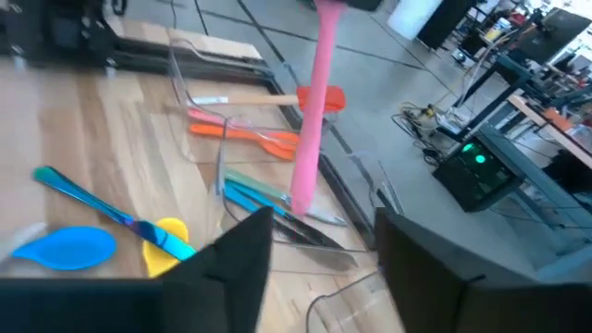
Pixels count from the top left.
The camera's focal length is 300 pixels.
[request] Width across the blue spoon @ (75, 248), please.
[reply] 0.040 m wide.
